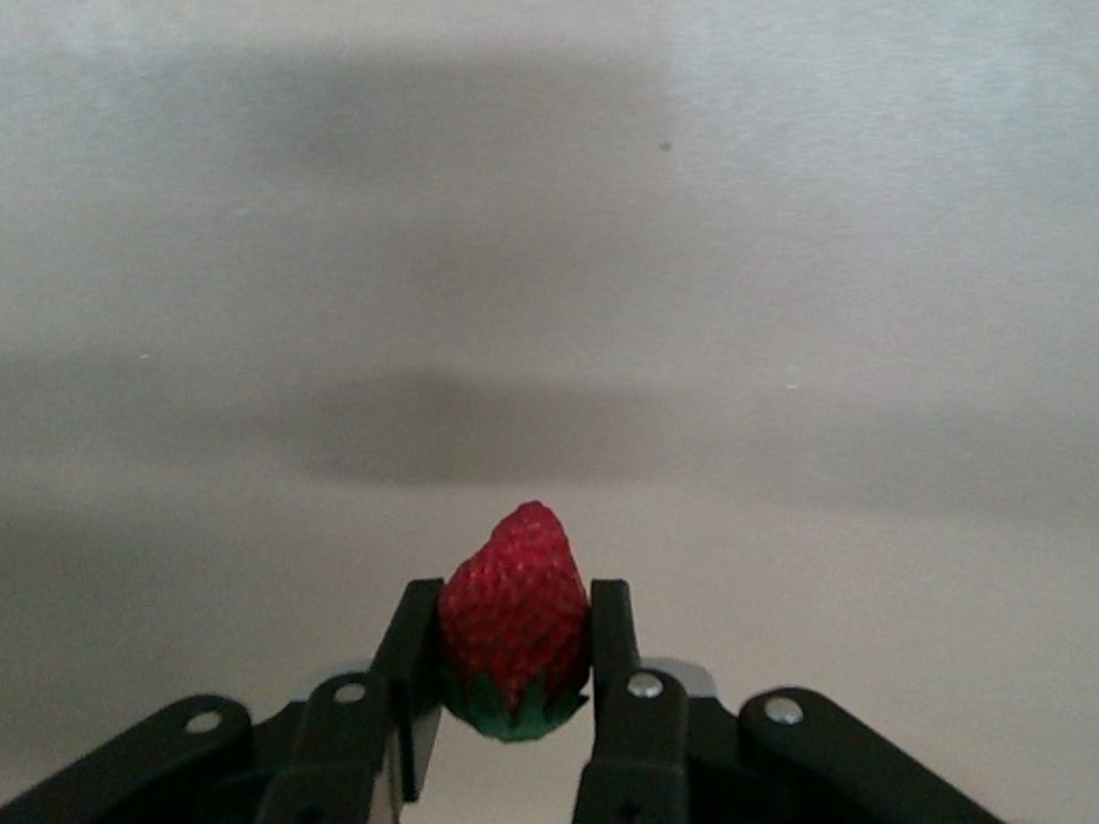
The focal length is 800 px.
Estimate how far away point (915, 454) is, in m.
0.237
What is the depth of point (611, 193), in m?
0.222
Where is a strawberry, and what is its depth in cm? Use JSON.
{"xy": [512, 607], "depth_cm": 13.5}
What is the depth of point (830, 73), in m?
0.207
